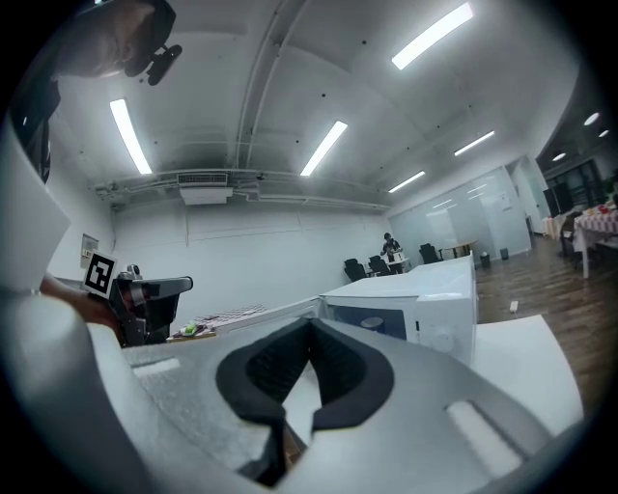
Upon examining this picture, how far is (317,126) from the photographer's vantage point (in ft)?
8.46

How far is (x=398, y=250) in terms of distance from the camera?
3893mm

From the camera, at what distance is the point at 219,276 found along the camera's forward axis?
9.145 ft

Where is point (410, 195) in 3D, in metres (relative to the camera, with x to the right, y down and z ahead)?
(4.040, -2.010, 4.966)

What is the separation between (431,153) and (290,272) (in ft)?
20.37

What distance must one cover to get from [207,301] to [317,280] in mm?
2668

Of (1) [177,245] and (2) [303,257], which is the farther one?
(2) [303,257]

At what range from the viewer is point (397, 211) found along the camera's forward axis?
5588mm

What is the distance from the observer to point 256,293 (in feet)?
10.06

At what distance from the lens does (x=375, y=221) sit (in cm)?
582.7

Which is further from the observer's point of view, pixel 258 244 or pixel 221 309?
pixel 258 244

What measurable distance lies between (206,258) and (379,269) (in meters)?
4.24

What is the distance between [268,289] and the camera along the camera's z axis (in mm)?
3221

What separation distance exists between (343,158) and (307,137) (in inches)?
58.24

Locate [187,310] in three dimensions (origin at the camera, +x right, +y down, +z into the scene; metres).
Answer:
(-2.448, 1.302, 2.301)

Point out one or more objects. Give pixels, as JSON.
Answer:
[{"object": "cup", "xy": [374, 323]}]

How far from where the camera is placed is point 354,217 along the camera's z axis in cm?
524.0

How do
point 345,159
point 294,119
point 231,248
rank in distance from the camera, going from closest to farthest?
1. point 294,119
2. point 231,248
3. point 345,159
